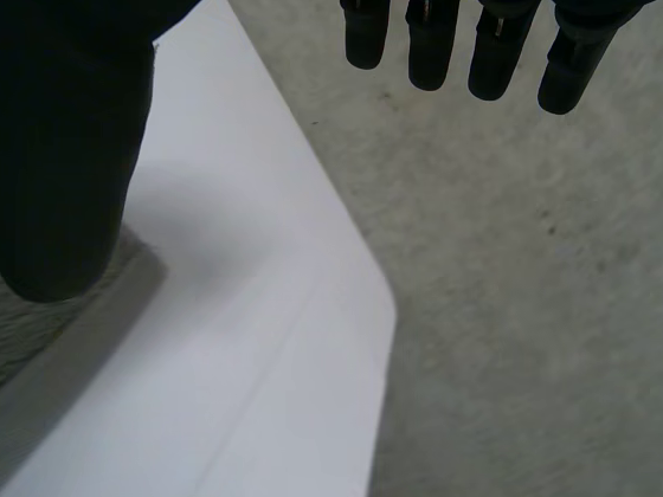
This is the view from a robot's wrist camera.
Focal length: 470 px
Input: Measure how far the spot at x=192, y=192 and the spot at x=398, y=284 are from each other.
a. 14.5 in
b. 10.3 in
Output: a
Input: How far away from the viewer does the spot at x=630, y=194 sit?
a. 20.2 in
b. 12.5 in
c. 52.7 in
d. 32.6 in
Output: a
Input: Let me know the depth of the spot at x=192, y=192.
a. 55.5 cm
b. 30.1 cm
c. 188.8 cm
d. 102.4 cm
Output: b
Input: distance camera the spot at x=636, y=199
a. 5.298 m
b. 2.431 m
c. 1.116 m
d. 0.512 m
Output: d
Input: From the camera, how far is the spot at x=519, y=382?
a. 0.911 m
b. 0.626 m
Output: b
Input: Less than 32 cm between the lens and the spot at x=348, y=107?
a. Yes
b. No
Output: b
